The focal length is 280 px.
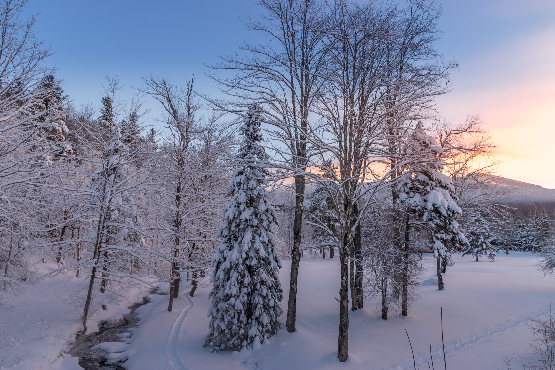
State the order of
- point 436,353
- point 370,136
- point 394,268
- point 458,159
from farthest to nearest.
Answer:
point 458,159 > point 394,268 > point 436,353 > point 370,136

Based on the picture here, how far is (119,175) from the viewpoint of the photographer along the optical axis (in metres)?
17.7

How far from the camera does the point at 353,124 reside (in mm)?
8820

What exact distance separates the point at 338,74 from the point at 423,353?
958cm

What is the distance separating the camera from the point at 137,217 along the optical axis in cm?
1499

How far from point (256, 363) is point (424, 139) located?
11682mm

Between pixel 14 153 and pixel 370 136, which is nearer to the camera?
pixel 370 136

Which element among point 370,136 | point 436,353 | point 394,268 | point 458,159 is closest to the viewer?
point 370,136

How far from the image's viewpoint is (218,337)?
1047cm

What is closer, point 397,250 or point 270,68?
point 270,68

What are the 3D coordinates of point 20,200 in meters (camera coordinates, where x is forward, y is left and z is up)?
(8.73, 8.10, -0.48)

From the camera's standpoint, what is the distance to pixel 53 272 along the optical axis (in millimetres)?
10875

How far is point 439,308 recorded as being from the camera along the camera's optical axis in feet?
45.3

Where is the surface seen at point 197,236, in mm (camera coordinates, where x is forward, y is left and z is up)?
(17359, 5002, -3200)

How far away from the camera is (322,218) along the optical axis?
30438 mm

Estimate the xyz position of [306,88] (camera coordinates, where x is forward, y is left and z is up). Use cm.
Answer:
(1132, -118, 393)

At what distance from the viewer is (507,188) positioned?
21531mm

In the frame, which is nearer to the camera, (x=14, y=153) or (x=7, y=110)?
(x=7, y=110)

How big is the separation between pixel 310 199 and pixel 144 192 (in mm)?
15780

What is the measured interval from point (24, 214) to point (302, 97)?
518 inches

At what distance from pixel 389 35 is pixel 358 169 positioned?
141 inches

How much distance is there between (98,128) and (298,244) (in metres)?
10.9

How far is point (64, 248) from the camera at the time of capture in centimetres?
1593
